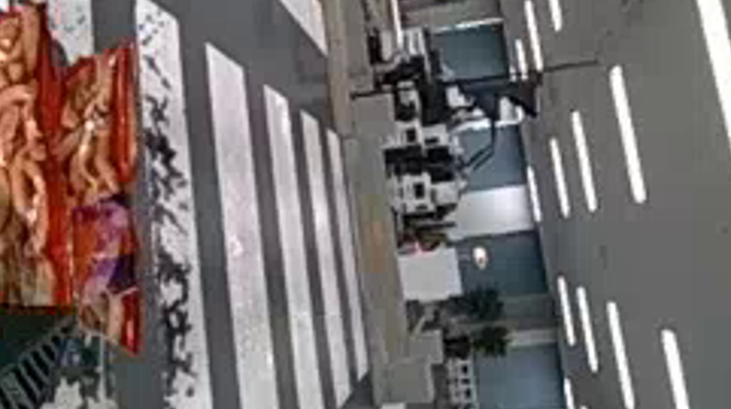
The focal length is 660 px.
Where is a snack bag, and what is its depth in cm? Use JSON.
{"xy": [98, 146], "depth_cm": 36.4}
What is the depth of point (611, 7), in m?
5.98
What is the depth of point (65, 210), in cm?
34.2
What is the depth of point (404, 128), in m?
9.20
